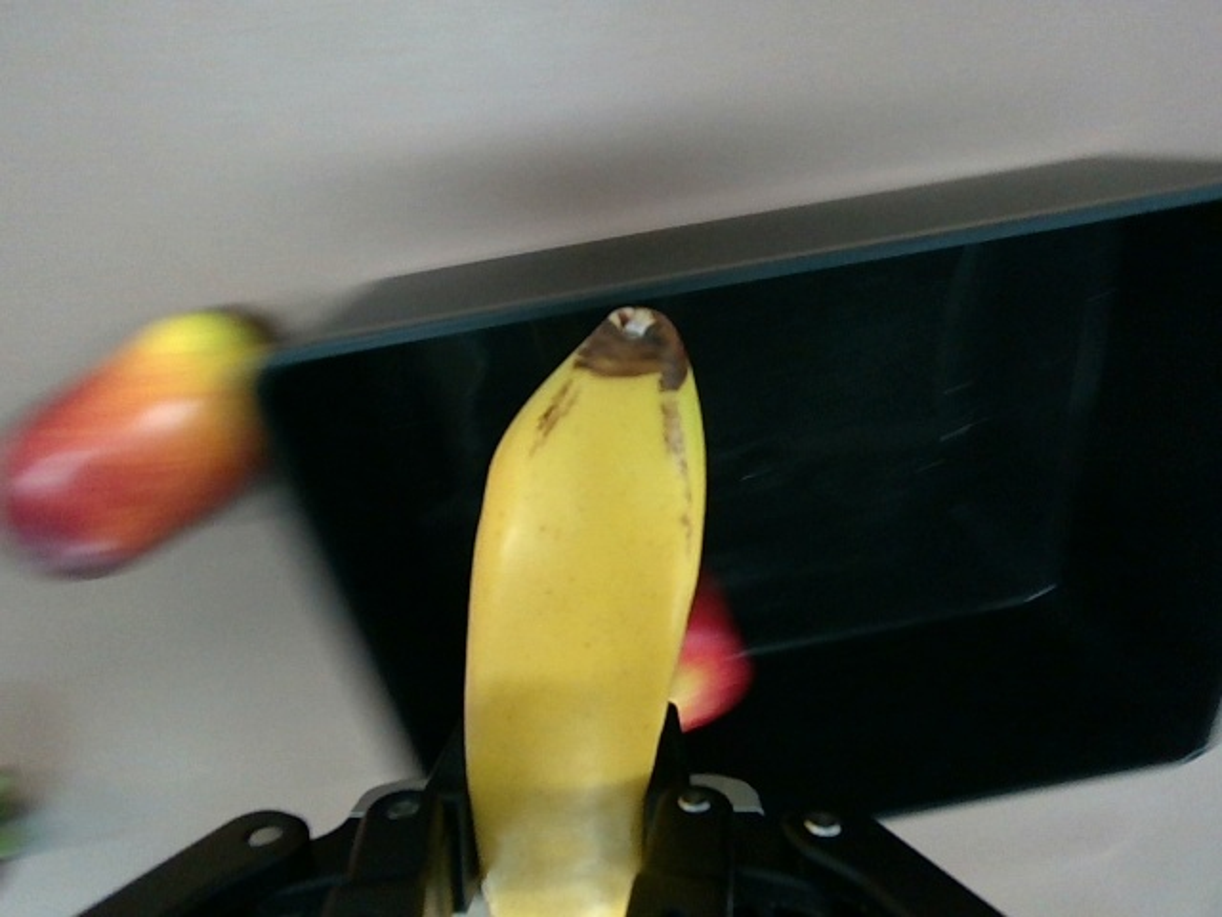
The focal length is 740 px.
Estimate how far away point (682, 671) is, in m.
0.30
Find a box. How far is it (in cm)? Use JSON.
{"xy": [917, 442], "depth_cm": 33.5}
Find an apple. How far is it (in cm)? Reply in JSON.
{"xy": [713, 661], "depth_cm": 30.1}
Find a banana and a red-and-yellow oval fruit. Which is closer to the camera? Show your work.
Banana: pixel (583, 614), depth ≈ 11.5 cm
Red-and-yellow oval fruit: pixel (132, 457), depth ≈ 24.4 cm
Compare the depths: 11.5 < 24.4
Closer to the camera: banana
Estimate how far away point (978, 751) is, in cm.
31.6
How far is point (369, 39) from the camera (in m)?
0.24
